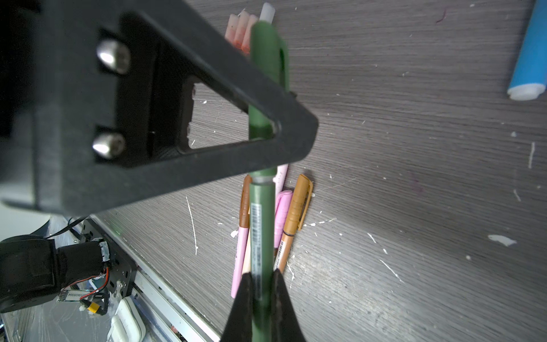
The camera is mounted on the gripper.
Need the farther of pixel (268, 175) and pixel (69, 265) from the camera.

pixel (69, 265)

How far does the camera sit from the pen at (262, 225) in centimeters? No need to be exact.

8

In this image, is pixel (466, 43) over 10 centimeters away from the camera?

Yep.

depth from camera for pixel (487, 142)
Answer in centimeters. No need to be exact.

14

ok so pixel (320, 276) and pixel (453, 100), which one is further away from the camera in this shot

pixel (320, 276)

